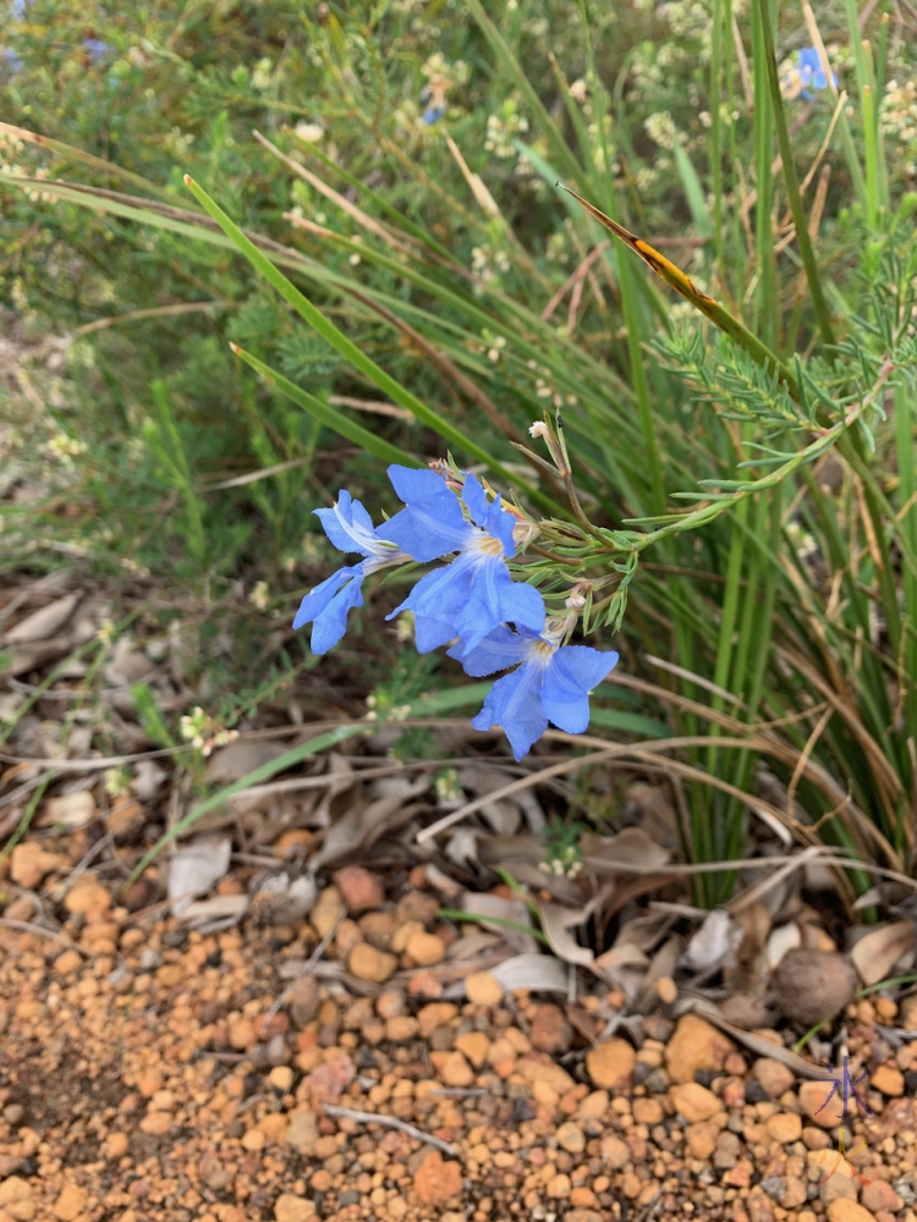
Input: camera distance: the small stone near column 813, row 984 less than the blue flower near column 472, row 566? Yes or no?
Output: No
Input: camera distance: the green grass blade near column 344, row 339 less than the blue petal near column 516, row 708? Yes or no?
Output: No
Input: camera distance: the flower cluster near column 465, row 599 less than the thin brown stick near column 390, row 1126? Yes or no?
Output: Yes
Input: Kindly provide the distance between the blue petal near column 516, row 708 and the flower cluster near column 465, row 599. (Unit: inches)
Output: ~1.4 inches
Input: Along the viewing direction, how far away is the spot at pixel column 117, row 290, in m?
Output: ~0.617 meters
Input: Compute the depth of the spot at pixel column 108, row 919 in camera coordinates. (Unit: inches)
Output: ~22.6 inches
